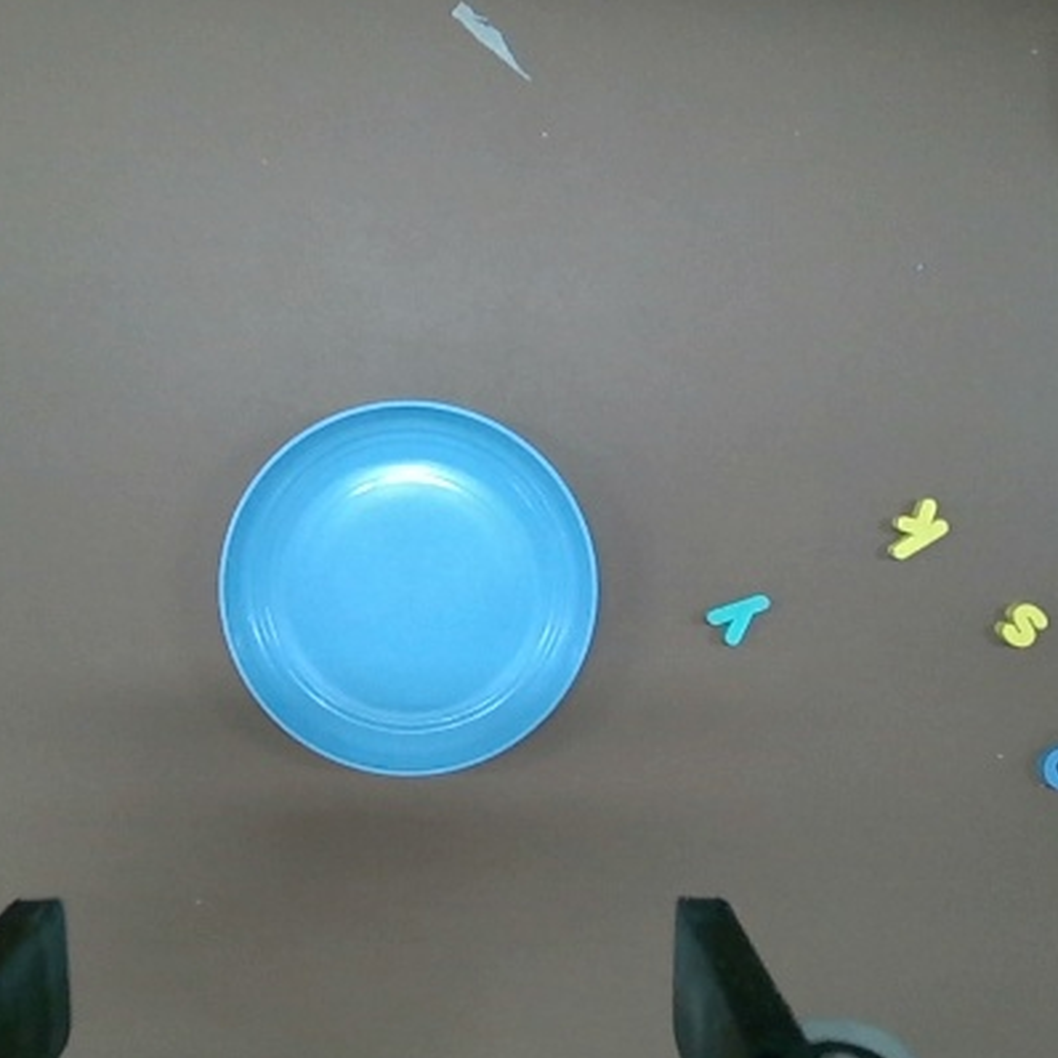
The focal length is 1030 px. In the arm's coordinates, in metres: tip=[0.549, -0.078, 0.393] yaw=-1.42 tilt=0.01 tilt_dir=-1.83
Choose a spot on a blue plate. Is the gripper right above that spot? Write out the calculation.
Blue plate: pixel (410, 556)
Spot straight below the gripper: (416, 579)
Error right in the picture ≈ -0.002 m
Error up in the picture ≈ 0.012 m
Picture right, in the arm's axes = (cos(yaw), sin(yaw)) = (cos(-1.42), sin(-1.42)) = (0.150, -0.989)
Picture up, in the arm's axes = (-sin(yaw), cos(yaw)) = (0.989, 0.150)
Move = error right × picture right + error up × picture up = -0.002 × (0.150, -0.989) + 0.012 × (0.989, 0.150) = (0.012, 0.004) m
New position = tip + move = (0.549, -0.078) + (0.012, 0.004) = (0.561, -0.074) m
Distance to move = √(0.012² + 0.004²) = 0.013 m
Lined up (within 0.02 m)? 0.013 < 0.02, so yes
